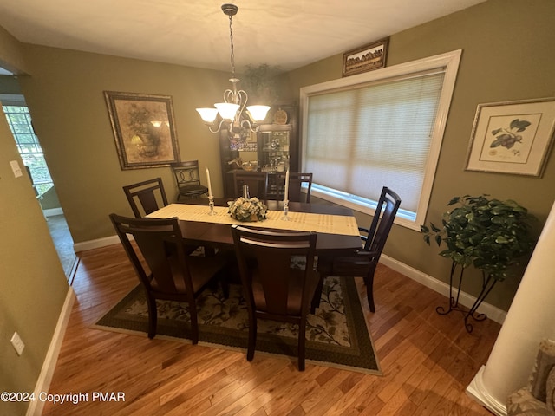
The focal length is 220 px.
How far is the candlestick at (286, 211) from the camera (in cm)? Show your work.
Opposite edges: (286, 200), (285, 220)
True size ≈ 18.9 cm
Size in the image = √((286 − 285)² + (220 − 200)²) = 20 px
Distance = focal length × true size ÷ size in the image = 220 × 18.9 ÷ 20 = 207.9 cm
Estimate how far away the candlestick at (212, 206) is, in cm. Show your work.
Opposite edges: (211, 195), (212, 215)
True size ≈ 19.7 cm
Size in the image = √((212 − 211)² + (215 − 195)²) = 20 px
Distance = focal length × true size ÷ size in the image = 220 × 19.7 ÷ 20 = 216.7 cm
